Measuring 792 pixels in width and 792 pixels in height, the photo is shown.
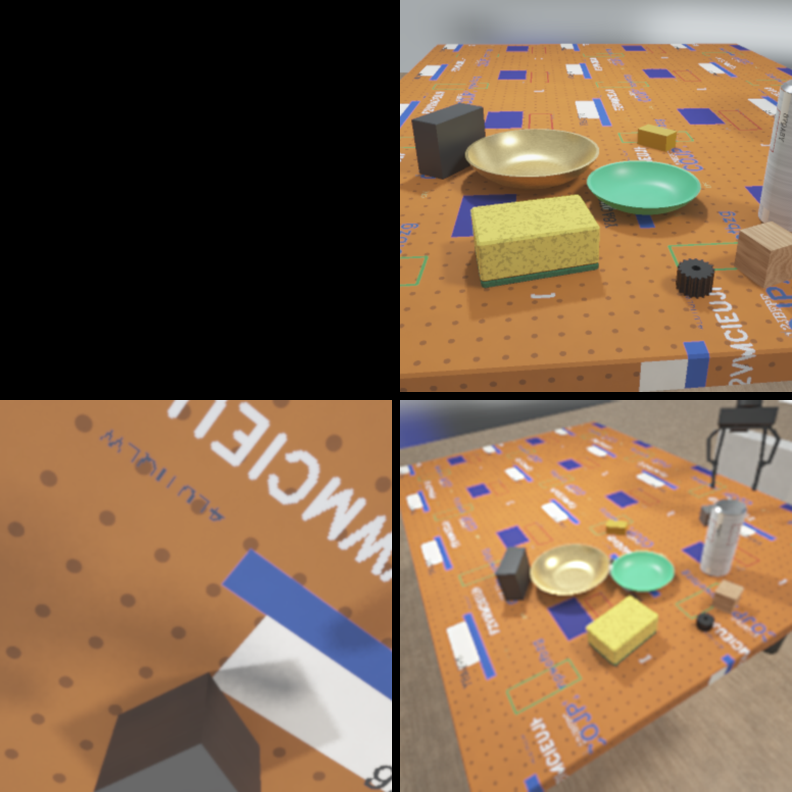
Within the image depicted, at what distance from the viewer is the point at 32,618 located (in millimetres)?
180

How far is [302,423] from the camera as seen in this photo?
14.8cm

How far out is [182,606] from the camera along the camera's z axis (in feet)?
0.572

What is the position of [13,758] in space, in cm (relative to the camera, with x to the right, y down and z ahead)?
(-6.2, 5.6, 20.5)

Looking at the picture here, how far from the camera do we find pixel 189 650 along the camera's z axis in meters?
0.181

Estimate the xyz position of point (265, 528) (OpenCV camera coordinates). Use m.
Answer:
(0.020, -0.019, 0.162)

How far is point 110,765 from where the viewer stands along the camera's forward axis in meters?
0.169

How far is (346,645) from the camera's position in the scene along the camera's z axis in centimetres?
17.6

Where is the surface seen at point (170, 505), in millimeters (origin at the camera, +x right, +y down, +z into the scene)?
(-7, -25, 161)

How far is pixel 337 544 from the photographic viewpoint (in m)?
0.162

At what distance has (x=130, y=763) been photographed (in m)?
0.164

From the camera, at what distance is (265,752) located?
197mm
